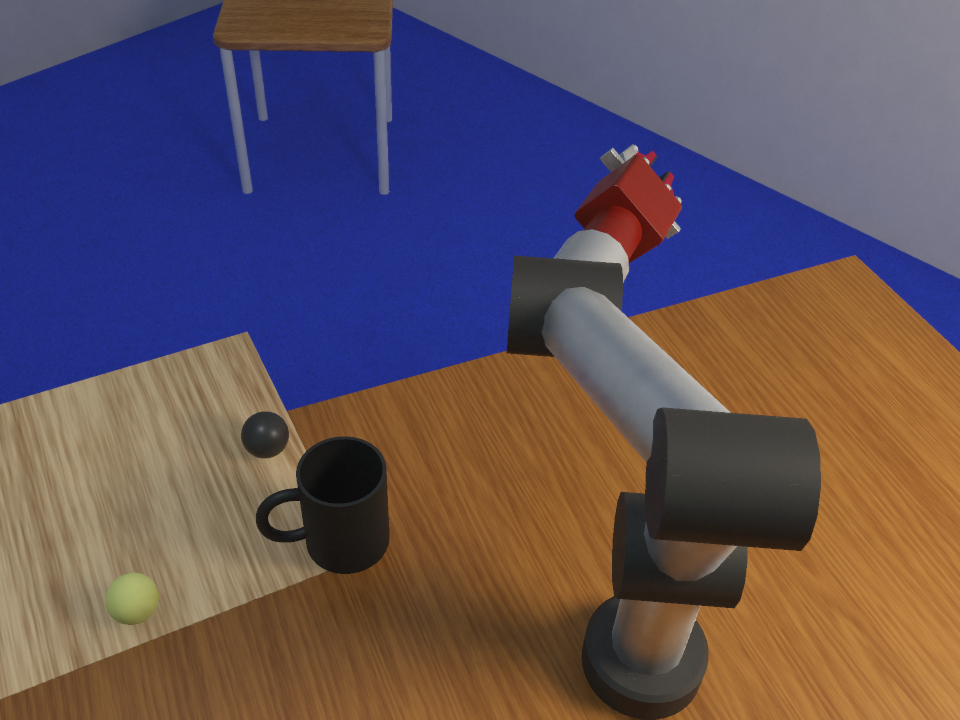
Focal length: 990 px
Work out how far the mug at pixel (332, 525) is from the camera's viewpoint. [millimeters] 774 millimeters
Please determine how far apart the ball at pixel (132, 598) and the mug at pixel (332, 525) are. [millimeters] 161 millimeters
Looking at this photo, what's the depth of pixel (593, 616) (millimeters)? 767 millimeters
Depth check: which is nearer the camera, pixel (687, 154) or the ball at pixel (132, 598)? The ball at pixel (132, 598)
